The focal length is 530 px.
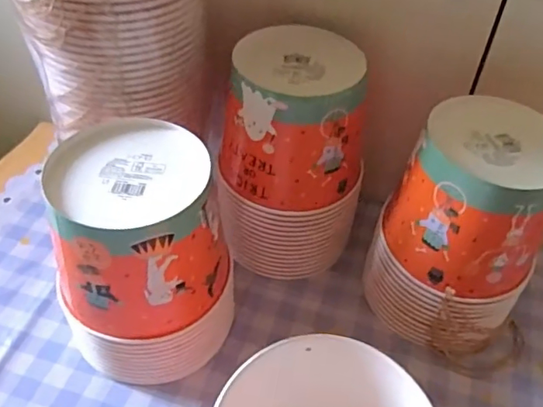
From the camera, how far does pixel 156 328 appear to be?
0.470 meters

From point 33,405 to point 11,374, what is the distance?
0.043m

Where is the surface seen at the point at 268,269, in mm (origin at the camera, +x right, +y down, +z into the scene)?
(-3, 76, 616)

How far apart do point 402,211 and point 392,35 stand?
295mm

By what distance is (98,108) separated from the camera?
511 mm

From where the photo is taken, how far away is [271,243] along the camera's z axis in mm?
594

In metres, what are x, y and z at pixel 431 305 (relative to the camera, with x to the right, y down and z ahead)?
(0.159, 0.100, 0.518)

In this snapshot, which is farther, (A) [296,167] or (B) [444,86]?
(B) [444,86]

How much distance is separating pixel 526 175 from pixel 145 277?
1.061ft

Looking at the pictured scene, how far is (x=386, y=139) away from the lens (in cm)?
71.9

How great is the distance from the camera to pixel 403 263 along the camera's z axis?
519 mm

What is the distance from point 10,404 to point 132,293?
19.1 cm

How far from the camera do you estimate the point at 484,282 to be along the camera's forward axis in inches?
19.20

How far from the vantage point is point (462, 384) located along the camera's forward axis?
543 millimetres

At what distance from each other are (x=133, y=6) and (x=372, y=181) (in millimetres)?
408

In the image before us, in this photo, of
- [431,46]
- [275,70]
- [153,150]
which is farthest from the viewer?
[431,46]

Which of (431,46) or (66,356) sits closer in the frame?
(66,356)

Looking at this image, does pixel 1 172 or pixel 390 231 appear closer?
pixel 390 231

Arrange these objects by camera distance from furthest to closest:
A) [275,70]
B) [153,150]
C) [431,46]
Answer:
[431,46] → [275,70] → [153,150]

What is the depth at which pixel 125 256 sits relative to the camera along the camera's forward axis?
1.340 feet

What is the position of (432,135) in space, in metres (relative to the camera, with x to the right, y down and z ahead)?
(0.146, -0.062, 0.472)

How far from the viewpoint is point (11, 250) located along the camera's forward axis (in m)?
0.648

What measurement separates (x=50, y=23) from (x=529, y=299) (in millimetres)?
583
